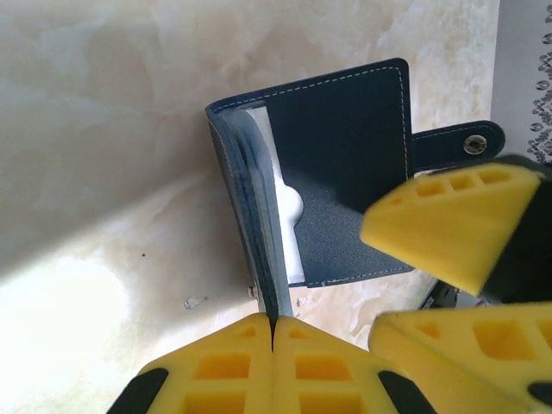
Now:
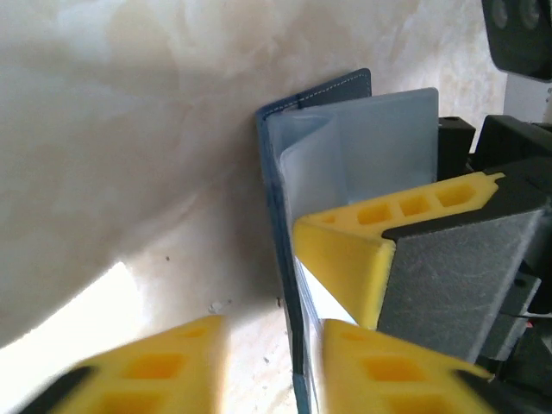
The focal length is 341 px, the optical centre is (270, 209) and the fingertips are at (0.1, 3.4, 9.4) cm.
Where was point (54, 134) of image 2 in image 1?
[36, 140]
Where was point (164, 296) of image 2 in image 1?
[141, 290]
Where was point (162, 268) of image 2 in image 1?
[139, 264]
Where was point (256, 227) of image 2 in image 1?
[231, 227]
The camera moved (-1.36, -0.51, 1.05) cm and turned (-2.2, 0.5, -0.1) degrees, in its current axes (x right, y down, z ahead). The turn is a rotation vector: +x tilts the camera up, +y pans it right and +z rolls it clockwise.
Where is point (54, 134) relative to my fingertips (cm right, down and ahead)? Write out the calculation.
Match in image 1: (36, 140)
Lens distortion: small
Corrected for the turn = (36, 140) rotated by (2.2, -0.5, 0.1) degrees = (30, 125)
Disparity in x = 30 - 54 = -24 px
Pixels from centre = 30 - 270 = -240 px
Depth = (focal length * move right - pixels from centre * move ahead) / disparity = (341 * (-1.36) - (-240) * 1.05) / (-24) = (-463.76 - (-252)) / (-24) = -211.76 / (-24) = 8.8 cm
Right of the camera = (x - centre x) * depth / focal length = (54 - 270) * 8.8 / 341 = -5.6 cm
Down from the camera = (y - centre y) * depth / focal length = (134 - 209) * 8.8 / 341 = -1.9 cm
From the fingertips = (right, down, depth) - fingertips = (-5.6, -1.9, 8.8) - (0.1, 3.4, 9.4) = (-5.7, -5.3, -0.6) cm
Between the fingers? no
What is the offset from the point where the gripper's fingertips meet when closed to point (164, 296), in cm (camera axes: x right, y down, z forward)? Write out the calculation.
Match in image 1: (141, 290)
Lens distortion: small
Corrected for the turn = (141, 290) rotated by (2.2, -0.5, 0.1) degrees = (139, 276)
Disparity in x = 139 - 164 = -25 px
Pixels from centre = 139 - 270 = -131 px
Depth = (focal length * move right - pixels from centre * move ahead) / disparity = (341 * (-1.36) - (-131) * 1.05) / (-25) = (-463.76 - (-137.55)) / (-25) = -326.21 / (-25) = 13.0 cm
Right of the camera = (x - centre x) * depth / focal length = (164 - 270) * 13.0 / 341 = -4.0 cm
Down from the camera = (y - centre y) * depth / focal length = (296 - 209) * 13.0 / 341 = 3.3 cm
From the fingertips = (right, down, depth) - fingertips = (-4.0, 3.3, 13.0) - (0.1, 3.4, 9.4) = (-4.1, -0.1, 3.6) cm
Between the fingers? no
